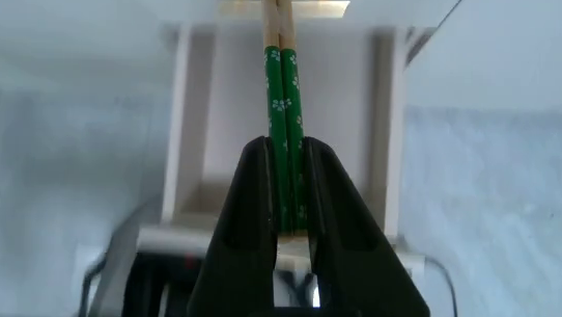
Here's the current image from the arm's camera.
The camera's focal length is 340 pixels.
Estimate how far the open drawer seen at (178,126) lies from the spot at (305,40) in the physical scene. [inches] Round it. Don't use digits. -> Twelve inches.
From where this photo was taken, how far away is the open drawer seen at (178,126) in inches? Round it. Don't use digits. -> Twenty-one inches.
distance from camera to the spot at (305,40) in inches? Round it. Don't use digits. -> Twenty-six inches.
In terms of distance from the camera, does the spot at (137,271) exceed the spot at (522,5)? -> Yes.
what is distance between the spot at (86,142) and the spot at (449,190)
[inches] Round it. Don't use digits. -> Forty-five inches.
